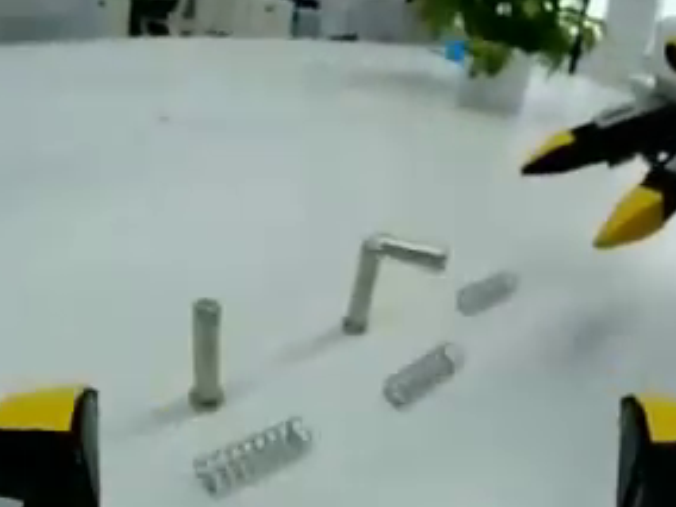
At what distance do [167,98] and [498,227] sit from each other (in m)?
0.481

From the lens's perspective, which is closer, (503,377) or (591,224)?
(503,377)

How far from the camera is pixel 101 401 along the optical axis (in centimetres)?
21.6

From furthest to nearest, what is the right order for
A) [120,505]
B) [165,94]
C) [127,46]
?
1. [127,46]
2. [165,94]
3. [120,505]

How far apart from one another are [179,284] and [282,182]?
18.9 cm

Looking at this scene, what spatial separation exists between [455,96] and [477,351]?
2.609ft

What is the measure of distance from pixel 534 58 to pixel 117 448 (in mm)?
947

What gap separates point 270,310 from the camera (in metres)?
0.303

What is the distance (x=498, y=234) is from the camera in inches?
17.34

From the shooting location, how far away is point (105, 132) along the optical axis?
0.510 metres

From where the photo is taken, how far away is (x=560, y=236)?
454 mm

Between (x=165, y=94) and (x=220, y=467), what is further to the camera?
(x=165, y=94)

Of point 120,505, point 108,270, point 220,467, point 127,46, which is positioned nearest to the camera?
point 120,505

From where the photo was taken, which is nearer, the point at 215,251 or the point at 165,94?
the point at 215,251

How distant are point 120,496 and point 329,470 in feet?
0.297

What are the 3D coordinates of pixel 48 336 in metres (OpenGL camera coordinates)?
(-0.157, -0.051, -0.242)

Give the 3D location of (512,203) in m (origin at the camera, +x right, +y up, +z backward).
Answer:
(0.185, 0.050, -0.512)

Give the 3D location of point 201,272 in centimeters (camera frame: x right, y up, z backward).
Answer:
(-8.9, -1.4, -32.4)

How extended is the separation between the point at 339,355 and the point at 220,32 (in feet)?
9.599

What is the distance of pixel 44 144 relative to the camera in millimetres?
451

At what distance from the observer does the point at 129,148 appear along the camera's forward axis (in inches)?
18.86

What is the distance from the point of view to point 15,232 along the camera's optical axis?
12.32 inches

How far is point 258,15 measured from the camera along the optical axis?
2.906 m
